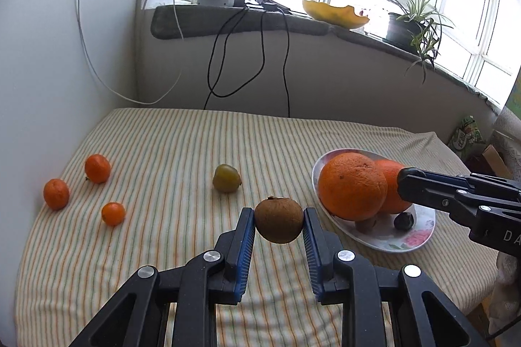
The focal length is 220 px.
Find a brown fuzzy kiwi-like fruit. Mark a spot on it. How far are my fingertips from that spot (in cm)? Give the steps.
Where the fingertips would meet: pixel (278, 214), depth: about 13.1 cm
Brown fuzzy kiwi-like fruit: pixel (278, 216), depth: about 10.8 cm
Ahead = object depth - fingertip depth = 10.8 - 13.1 = -2.3 cm
Right of the fingertips: about 0.0 cm
Down from the fingertips: about -0.5 cm
Distance = sqrt(ahead^2 + right^2 + down^2) = sqrt((-2.3)^2 + 0.0^2 + (-0.5)^2) = 2.4 cm
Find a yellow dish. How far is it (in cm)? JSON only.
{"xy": [344, 18], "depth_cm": 45.3}
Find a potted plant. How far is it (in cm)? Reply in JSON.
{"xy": [416, 31], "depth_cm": 45.5}
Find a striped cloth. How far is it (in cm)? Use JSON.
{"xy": [278, 337], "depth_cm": 13.2}
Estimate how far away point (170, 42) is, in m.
0.415
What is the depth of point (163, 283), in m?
0.063
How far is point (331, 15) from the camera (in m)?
0.459
